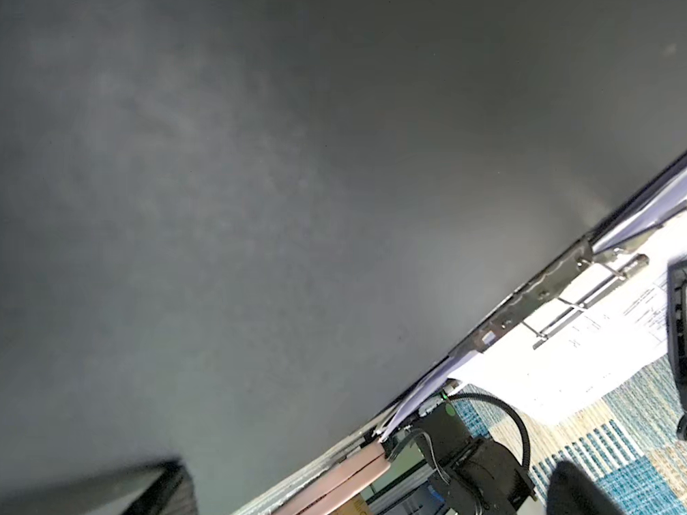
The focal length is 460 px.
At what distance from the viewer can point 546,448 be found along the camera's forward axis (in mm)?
790

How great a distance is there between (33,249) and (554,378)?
1.244 ft

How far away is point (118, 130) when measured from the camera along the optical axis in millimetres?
35

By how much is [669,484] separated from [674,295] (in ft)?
1.816

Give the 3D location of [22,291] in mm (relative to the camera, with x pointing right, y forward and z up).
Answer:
(-28, 43, -3)

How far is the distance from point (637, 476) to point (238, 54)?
0.884 metres

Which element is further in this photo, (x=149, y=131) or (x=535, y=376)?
(x=535, y=376)

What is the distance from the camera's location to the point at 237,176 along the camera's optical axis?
0.140ft

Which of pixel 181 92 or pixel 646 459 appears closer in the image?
pixel 181 92

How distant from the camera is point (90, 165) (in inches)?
1.44

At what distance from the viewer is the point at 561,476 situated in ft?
0.280

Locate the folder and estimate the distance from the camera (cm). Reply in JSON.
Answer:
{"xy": [238, 108], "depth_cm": 3.8}

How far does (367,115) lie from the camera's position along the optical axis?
0.141 ft

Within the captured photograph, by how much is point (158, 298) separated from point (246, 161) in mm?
19

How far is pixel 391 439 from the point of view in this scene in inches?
19.59

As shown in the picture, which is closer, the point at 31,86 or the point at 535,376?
the point at 31,86

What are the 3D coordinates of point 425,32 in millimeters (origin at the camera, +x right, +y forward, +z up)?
(7, 39, 19)

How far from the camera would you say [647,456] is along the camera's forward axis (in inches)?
27.32
